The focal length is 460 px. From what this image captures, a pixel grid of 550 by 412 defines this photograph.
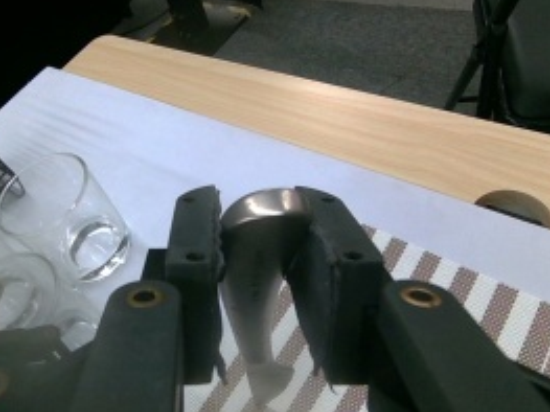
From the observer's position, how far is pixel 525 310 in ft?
0.931

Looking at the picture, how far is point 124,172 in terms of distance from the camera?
1.361ft

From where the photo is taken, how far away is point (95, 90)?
0.503 metres

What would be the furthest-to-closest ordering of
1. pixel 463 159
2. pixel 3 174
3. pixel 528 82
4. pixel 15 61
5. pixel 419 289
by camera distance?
pixel 15 61, pixel 528 82, pixel 3 174, pixel 463 159, pixel 419 289

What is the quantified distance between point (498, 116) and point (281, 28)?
1051 millimetres

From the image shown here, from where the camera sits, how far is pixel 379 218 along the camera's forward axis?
33.6 centimetres

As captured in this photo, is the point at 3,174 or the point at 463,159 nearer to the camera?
the point at 463,159

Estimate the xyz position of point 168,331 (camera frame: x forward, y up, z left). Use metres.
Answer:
(0.063, -0.018, 0.015)

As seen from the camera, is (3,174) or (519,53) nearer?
(3,174)

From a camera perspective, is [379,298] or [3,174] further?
[3,174]

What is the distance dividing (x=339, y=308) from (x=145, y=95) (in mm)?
479

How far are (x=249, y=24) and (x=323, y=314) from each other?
1.726m

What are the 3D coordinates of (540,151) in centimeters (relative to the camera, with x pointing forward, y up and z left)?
(36.8, 4.1, -19.7)

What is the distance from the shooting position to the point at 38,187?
333mm

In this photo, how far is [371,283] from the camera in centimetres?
8.1

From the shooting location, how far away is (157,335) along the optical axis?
6.2cm

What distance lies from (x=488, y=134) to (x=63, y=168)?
1.098ft

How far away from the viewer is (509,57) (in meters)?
0.746

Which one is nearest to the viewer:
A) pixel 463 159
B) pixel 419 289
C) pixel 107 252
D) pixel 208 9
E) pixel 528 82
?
pixel 419 289

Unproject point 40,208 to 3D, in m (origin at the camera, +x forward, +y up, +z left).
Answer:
(0.339, -0.002, 0.186)

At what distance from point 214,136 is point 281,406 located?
0.242m

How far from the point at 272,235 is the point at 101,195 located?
25.3cm

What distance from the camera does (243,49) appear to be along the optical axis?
1584 mm
